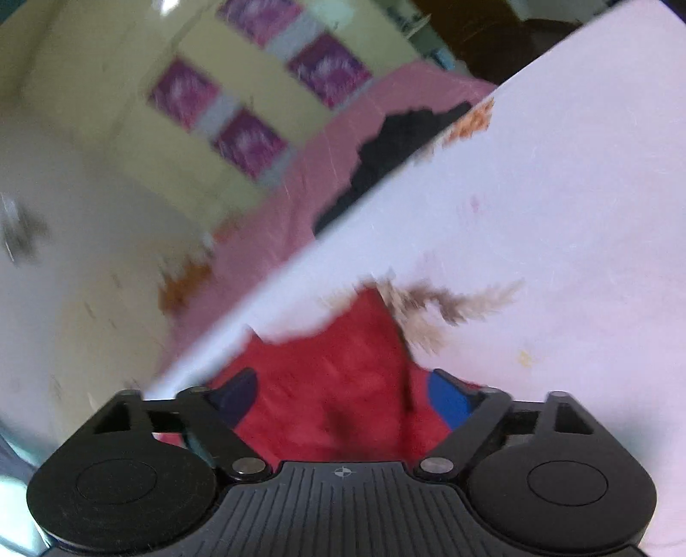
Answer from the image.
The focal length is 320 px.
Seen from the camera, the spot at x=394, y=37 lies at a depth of 151 cm.
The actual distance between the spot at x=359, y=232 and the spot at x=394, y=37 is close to 194 cm.
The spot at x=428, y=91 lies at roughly 107 cm from the camera.
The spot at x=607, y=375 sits 12 cm from the camera.
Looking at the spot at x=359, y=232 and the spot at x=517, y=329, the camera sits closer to the spot at x=517, y=329.
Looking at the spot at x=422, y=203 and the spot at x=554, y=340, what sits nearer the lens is the spot at x=554, y=340.
